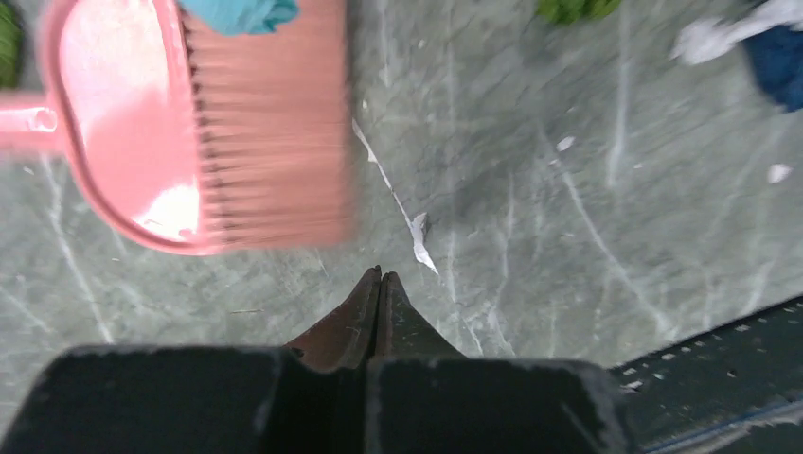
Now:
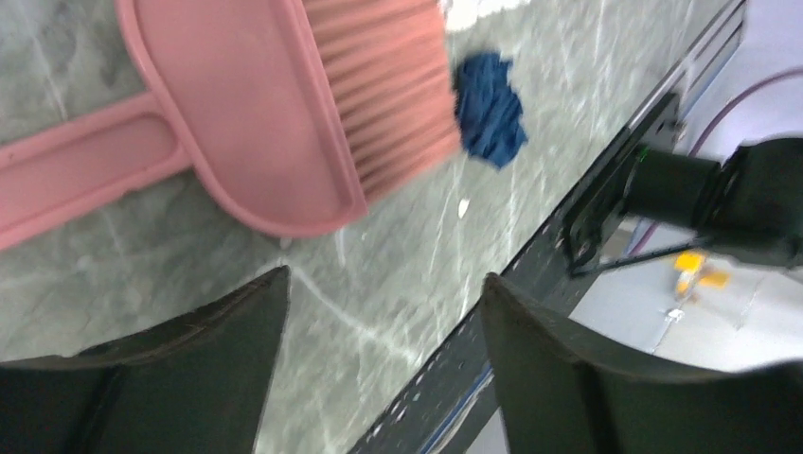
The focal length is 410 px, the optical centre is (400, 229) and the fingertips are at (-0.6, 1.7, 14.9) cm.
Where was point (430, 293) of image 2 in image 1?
[705, 260]
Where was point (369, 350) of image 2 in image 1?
[616, 289]
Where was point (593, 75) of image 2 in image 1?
out of view
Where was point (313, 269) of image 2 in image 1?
[579, 181]
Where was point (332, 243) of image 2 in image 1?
[604, 161]
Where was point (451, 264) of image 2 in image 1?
[743, 237]
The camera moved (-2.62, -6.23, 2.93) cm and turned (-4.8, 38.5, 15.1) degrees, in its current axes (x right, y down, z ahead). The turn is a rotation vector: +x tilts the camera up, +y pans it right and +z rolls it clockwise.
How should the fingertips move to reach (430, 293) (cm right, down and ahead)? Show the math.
Same point in image 1: (705, 260)
Lens distortion: small
Corrected for the turn = (705, 260) rotated by (4.8, -38.5, -15.1) degrees = (383, 190)
Parallax in y = 190 − 293 = -103 px
Pixels from centre = 190 − 229 = -39 px
Depth = (focal length × move down − pixels from centre × move ahead) ÷ parallax = (410 × (-6.23) − (-39) × 2.93) ÷ (-103) = (-2554.3 − (-114.27)) ÷ (-103) = -2440.03 ÷ (-103) = 23.7 cm
Right of the camera = (x − centre x) × depth ÷ focal length = (430 − 400) × 23.7 ÷ 410 = 1.7 cm
Down from the camera = (y − centre y) × depth ÷ focal length = (293 − 229) × 23.7 ÷ 410 = 3.7 cm
From the fingertips = (right, down, depth) − fingertips = (1.7, 3.7, 23.7) − (-0.6, 1.7, 14.9) = (2.3, 2.0, 8.8) cm
Would the fingertips close on that exact spot? no
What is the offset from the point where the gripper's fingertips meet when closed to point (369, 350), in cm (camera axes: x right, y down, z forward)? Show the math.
Same point in image 1: (616, 289)
Lens distortion: small
Corrected for the turn = (616, 289) rotated by (4.8, -38.5, -15.1) degrees = (328, 232)
Parallax in y = 232 − 350 = -118 px
Pixels from centre = 232 − 229 = 3 px
Depth = (focal length × move down − pixels from centre × move ahead) ÷ parallax = (410 × (-6.23) − 3 × 2.93) ÷ (-118) = (-2554.3 − 8.79) ÷ (-118) = -2563.09 ÷ (-118) = 21.7 cm
Right of the camera = (x − centre x) × depth ÷ focal length = (369 − 400) × 21.7 ÷ 410 = -1.6 cm
Down from the camera = (y − centre y) × depth ÷ focal length = (350 − 229) × 21.7 ÷ 410 = 6.4 cm
From the fingertips = (right, down, depth) − fingertips = (-1.6, 6.4, 21.7) − (-0.6, 1.7, 14.9) = (-1.0, 4.7, 6.8) cm
Would the fingertips close on that exact spot? no
